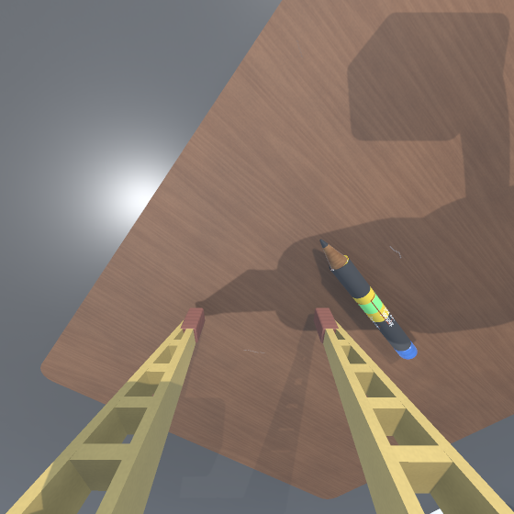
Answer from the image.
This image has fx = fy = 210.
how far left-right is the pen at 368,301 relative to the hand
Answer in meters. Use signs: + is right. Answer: +0.06
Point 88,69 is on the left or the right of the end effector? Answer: left
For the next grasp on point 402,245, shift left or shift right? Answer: right
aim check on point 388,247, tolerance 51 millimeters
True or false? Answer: false
